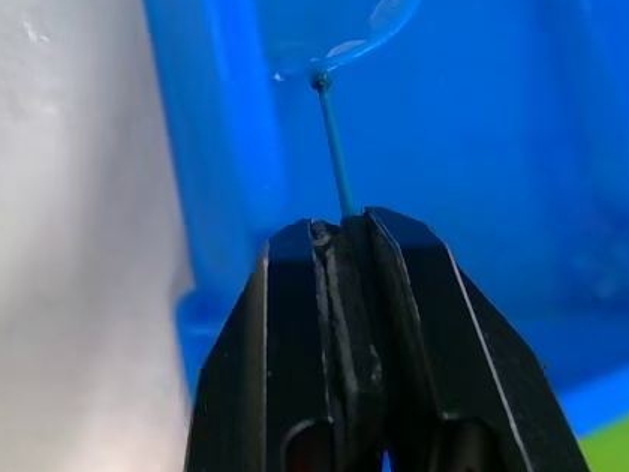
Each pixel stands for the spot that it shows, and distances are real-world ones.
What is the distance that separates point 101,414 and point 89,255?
0.146 ft

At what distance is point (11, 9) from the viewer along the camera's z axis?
171 millimetres

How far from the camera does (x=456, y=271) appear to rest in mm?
70

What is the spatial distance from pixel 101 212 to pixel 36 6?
6.7 cm

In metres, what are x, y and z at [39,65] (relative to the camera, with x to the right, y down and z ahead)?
(-0.083, -0.052, 0.171)

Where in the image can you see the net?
(333, 6)

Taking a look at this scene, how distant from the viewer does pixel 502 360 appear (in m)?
0.063

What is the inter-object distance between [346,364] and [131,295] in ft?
0.401

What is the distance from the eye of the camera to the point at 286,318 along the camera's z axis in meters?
0.065

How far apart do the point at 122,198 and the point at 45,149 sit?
0.026 metres

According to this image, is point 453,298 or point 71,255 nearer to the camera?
point 453,298

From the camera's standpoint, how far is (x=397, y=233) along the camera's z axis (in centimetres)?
7.8

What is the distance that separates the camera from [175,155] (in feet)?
0.571

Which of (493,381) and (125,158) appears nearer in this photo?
(493,381)

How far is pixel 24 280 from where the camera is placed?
0.530 ft

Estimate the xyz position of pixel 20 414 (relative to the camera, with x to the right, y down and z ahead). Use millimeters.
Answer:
(-79, 48, 157)

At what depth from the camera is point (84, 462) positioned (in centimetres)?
16.2
